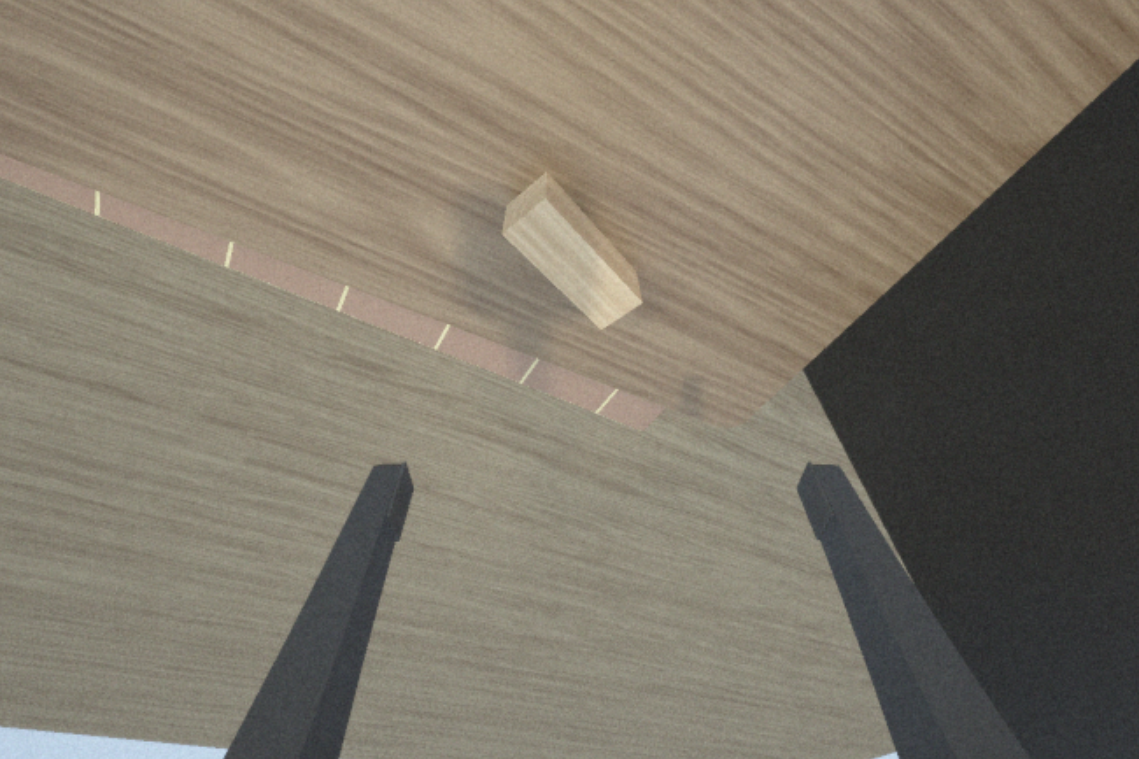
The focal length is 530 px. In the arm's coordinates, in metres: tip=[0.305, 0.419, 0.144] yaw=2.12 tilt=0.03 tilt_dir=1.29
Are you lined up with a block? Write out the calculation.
Block: pixel (572, 251)
Spot straight below the gripper: (590, 267)
Gap right in the picture ≈ -0.008 m
Gap up in the picture ≈ 0.007 m
Picture right, in the arm's axes = (cos(yaw), sin(yaw)) = (cos(2.12), sin(2.12)) = (-0.522, 0.853)
Picture up, in the arm's axes = (-sin(yaw), cos(yaw)) = (-0.853, -0.522)
Move = gap right × picture right + gap up × picture up = -0.008 × (-0.522, 0.853) + 0.007 × (-0.853, -0.522) = (-0.002, -0.010) m
Goal = tip + move = (0.305, 0.419) + (-0.002, -0.010) = (0.303, 0.409) m
Length of the move = √((-0.002)² + (-0.010)²) = 0.010 m
Lined up (within 0.02 m)? 0.010 < 0.02, so yes
